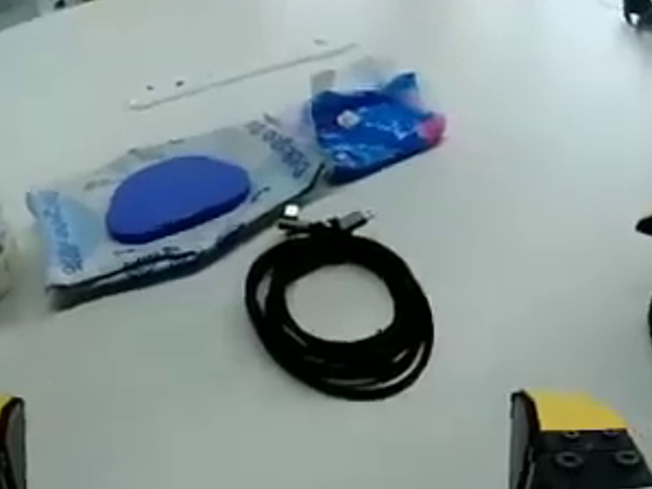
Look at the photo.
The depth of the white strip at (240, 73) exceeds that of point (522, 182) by 13.3 cm.
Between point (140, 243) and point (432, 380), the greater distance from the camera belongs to point (140, 243).
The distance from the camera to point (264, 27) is 62.0 cm.
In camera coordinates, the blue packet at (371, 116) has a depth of 39.1 cm.
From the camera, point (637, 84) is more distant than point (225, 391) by 32.9 cm.
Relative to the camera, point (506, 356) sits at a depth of 25.3 cm.
